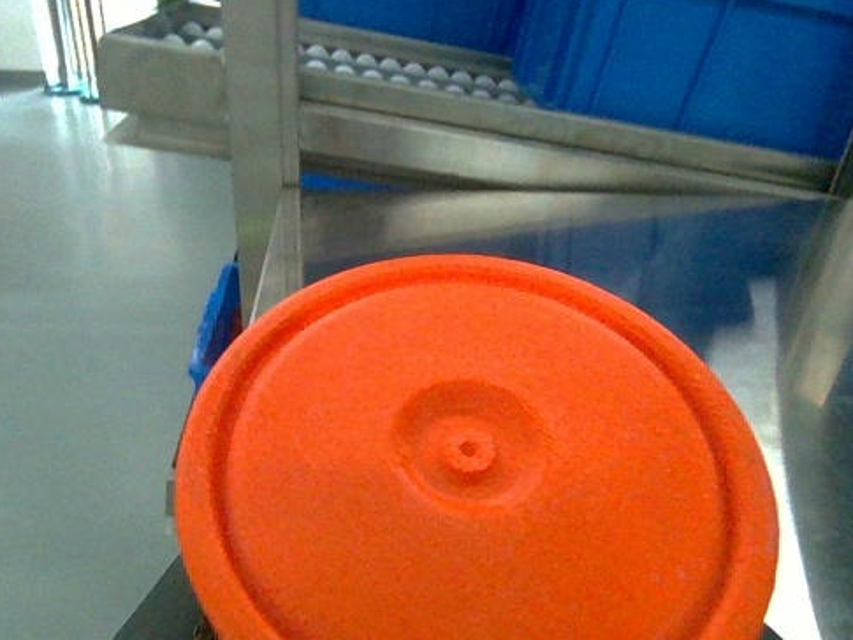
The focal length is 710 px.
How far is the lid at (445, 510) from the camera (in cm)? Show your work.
Actual size ≈ 5.4 cm
Edges: (178, 510), (774, 510)
Apparent size = 774 - 178 = 596 px
Depth = focal length · actual size / apparent size = 710 · 5.4 / 596 = 6.4 cm
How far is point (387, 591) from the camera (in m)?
0.06
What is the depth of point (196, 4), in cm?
100.5
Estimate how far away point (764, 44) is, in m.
0.73
